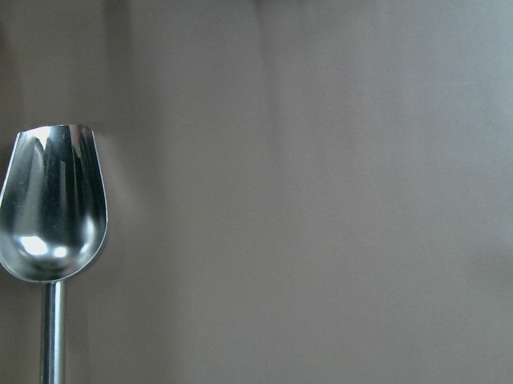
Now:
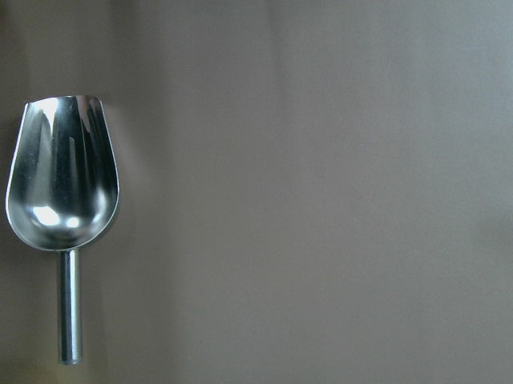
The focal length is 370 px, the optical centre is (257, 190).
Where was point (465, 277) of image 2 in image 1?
[458, 312]
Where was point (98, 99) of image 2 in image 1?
[90, 129]
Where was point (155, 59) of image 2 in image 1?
[148, 90]
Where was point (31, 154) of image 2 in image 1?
[21, 182]
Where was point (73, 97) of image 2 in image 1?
[65, 126]
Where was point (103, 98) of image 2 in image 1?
[95, 128]
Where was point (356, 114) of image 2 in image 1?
[347, 147]
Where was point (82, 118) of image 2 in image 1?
[74, 146]
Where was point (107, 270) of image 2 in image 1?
[94, 300]
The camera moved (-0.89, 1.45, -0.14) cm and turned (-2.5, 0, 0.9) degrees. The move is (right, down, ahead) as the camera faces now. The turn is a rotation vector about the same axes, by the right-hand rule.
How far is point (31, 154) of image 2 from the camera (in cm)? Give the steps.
Same point in image 1: (21, 182)
Lens distortion: small
With the camera's turn undone = (21, 182) rotated by (2.5, 0, -0.9) degrees = (20, 170)
Disparity in y = 170 - 154 = 16 px
Pixels from centre = 170 - 190 = -20 px
Depth = (focal length * move down - pixels from centre * move ahead) / disparity = (370 * 1.45 - (-20) * (-0.14)) / 16 = (536.5 - 2.8) / 16 = 533.7 / 16 = 33.4 cm
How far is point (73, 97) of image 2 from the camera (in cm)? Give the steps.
Same point in image 1: (65, 126)
Lens distortion: small
With the camera's turn undone = (65, 126) rotated by (2.5, 0, -0.9) degrees = (62, 112)
Disparity in y = 112 - 97 = 15 px
Pixels from centre = 112 - 190 = -78 px
Depth = (focal length * move down - pixels from centre * move ahead) / disparity = (370 * 1.45 - (-78) * (-0.14)) / 15 = (536.5 - 10.92) / 15 = 525.58 / 15 = 35.0 cm
